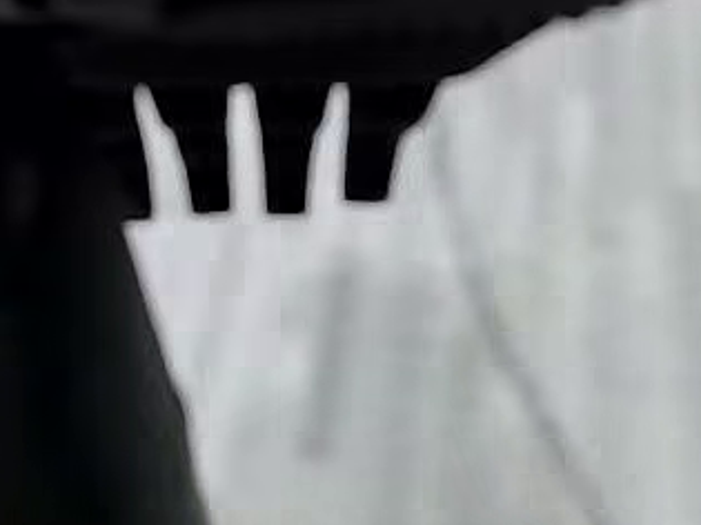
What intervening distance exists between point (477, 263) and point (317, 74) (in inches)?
27.60

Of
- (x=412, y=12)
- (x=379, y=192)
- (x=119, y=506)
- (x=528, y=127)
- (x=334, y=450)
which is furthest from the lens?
(x=528, y=127)

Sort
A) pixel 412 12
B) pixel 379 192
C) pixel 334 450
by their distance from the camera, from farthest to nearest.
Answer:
pixel 334 450, pixel 379 192, pixel 412 12

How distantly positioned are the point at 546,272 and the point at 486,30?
2.351 feet

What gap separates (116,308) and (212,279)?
2.204ft

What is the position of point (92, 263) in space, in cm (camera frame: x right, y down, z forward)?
(-3.1, 0.0, 7.7)

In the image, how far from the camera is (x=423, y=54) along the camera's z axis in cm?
7.5

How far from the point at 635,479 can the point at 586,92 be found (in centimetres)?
45.5

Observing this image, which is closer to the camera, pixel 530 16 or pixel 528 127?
pixel 530 16

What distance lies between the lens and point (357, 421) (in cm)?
68.3

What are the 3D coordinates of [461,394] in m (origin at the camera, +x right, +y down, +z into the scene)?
(0.108, 0.130, 0.700)

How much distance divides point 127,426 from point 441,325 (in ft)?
2.152

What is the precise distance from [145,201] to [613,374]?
666mm

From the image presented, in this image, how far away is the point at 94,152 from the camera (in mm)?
78

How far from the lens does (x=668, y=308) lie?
0.747m

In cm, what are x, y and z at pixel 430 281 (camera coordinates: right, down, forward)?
(8.5, 1.9, 75.2)

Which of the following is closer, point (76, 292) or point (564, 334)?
point (76, 292)

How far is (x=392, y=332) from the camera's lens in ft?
2.383

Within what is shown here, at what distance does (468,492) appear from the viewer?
65.7 centimetres

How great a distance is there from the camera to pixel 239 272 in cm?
74.7

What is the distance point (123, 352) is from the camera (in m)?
0.084

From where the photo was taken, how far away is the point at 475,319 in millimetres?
736
